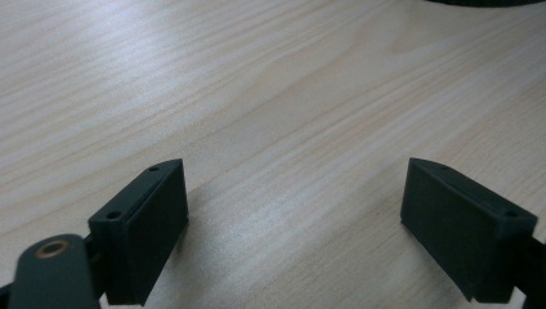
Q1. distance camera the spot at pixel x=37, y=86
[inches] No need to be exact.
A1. 5

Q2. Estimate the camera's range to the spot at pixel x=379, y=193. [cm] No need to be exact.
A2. 11

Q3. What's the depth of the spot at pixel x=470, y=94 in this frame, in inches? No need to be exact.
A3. 5

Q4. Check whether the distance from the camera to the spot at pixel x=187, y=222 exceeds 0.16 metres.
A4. no

